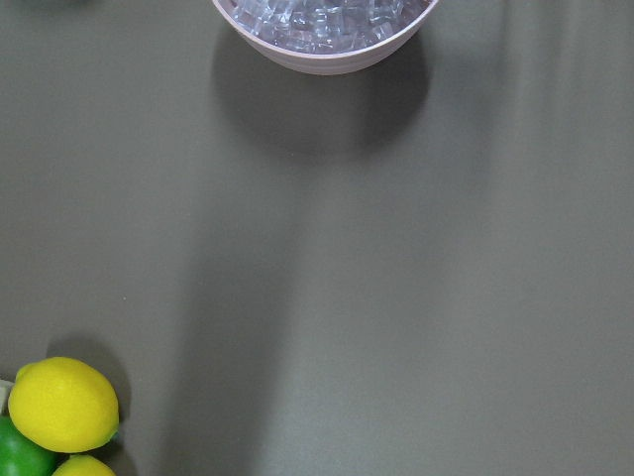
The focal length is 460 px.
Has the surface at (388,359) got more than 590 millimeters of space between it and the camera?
no
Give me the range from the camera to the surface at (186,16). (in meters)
~0.441 meters
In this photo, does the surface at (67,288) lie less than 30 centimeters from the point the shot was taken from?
no
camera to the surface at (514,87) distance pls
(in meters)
~0.413 meters
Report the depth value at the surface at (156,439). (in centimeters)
~39.9 centimeters
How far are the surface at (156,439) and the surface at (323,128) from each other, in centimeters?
~31.3 centimeters
